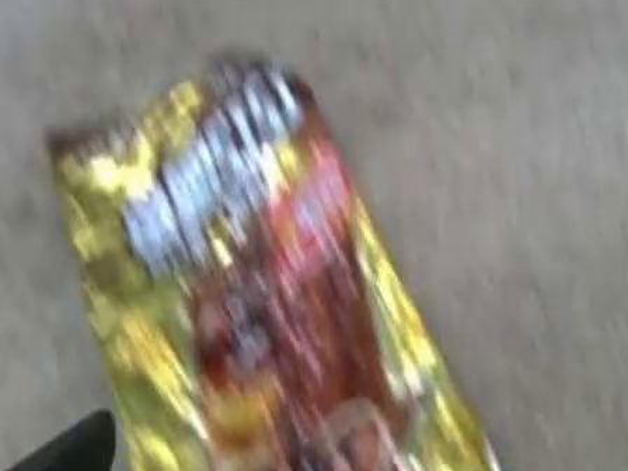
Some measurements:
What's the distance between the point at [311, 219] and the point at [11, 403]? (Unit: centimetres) The straight-line distance between the point at [311, 219] and the point at [11, 403] is 8.3 cm.
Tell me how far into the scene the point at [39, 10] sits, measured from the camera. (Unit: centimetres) The camera sees the point at [39, 10] at a depth of 24.2 cm.
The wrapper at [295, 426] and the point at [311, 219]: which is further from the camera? Measured from the camera, the farther of the wrapper at [295, 426] and the point at [311, 219] is the point at [311, 219].
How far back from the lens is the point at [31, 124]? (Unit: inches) The range from the camera to the point at [31, 124] is 8.6 in.
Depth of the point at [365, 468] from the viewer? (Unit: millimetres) The depth of the point at [365, 468] is 142 mm.
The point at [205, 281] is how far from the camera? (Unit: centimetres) From where the picture was taken, the point at [205, 281] is about 17.2 cm away.
